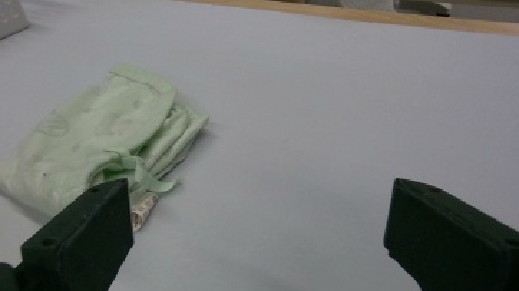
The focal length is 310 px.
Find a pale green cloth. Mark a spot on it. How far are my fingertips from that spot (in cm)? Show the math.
Where the fingertips would meet: at (254, 189), depth ~ 11.2 cm
Pale green cloth: at (118, 134), depth ~ 20.1 cm
Ahead = object depth - fingertip depth = 20.1 - 11.2 = 8.9 cm
Right of the fingertips ~ -8.1 cm
Down from the fingertips ~ -3.1 cm
Distance = sqrt(ahead**2 + right**2 + down**2) = sqrt(8.9**2 + (-8.1)**2 + (-3.1)**2) = 12.4 cm
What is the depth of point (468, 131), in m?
0.202
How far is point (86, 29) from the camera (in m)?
0.388
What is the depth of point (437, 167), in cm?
18.3
